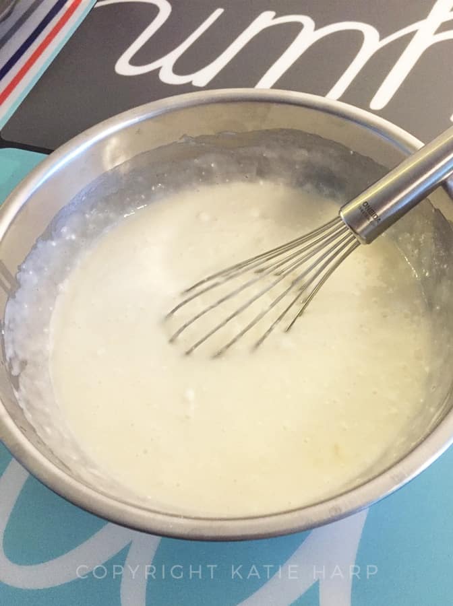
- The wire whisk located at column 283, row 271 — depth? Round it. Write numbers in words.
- forty-seven centimetres
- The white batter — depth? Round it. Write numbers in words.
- forty-four centimetres
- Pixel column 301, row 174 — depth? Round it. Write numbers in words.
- fifty-one centimetres
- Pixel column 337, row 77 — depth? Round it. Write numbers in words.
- fifty-five centimetres
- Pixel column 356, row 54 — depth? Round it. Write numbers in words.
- fifty-seven centimetres
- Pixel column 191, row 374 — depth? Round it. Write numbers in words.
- forty-five centimetres
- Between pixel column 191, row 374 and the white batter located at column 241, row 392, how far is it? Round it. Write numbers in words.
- three centimetres
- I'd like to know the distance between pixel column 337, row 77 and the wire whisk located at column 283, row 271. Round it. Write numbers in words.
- fifteen centimetres
